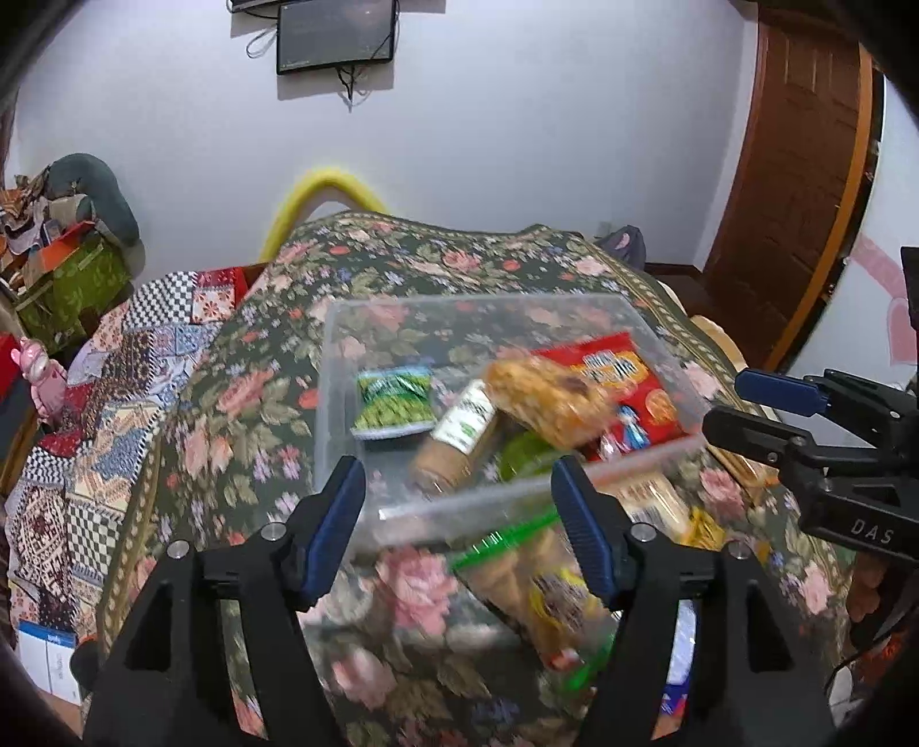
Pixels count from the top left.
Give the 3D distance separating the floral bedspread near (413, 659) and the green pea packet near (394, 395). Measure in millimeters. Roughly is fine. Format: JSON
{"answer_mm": 177}
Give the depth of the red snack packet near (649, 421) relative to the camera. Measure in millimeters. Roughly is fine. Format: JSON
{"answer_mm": 220}
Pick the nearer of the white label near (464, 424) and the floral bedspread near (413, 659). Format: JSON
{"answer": "floral bedspread"}
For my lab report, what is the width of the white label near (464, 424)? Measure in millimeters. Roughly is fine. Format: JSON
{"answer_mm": 27}
